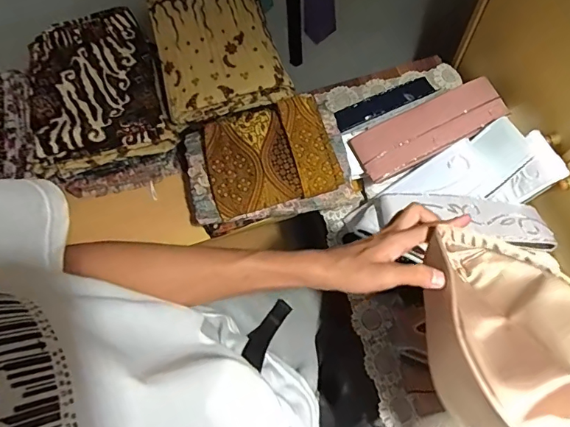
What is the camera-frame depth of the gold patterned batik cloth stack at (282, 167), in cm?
75.7
